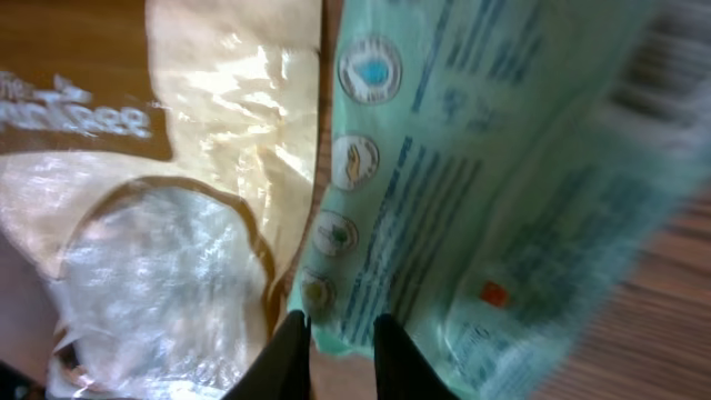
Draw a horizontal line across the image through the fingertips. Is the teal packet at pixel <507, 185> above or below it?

In the image, the teal packet at pixel <507, 185> is above the fingertips.

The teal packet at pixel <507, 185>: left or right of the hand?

Hmm, right.

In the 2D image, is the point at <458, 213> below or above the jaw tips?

The point at <458, 213> appears above the jaw tips in the 2D image.

